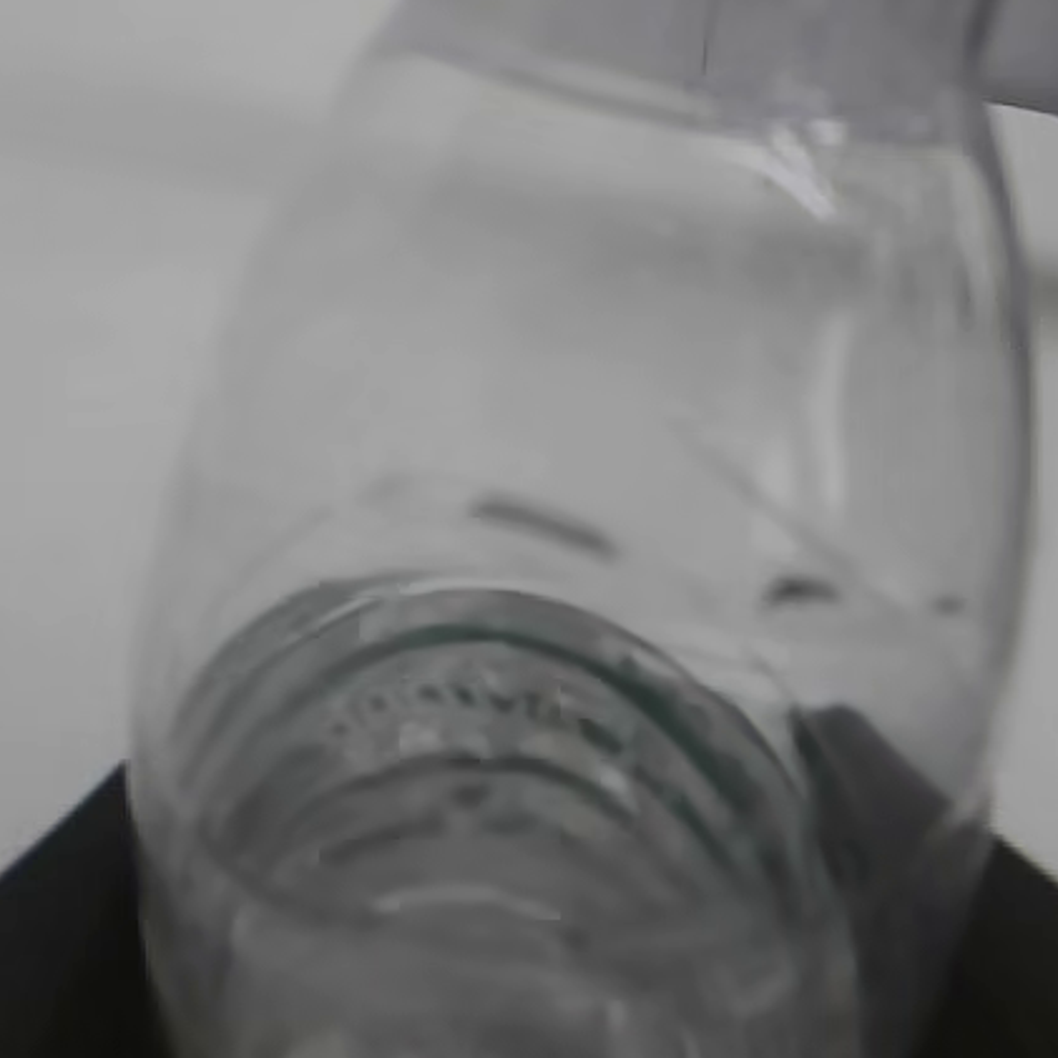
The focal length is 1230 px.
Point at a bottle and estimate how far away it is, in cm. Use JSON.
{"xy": [604, 629], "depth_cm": 23.4}
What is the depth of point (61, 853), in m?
0.091
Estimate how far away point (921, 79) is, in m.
0.610
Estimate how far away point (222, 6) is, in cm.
56.5
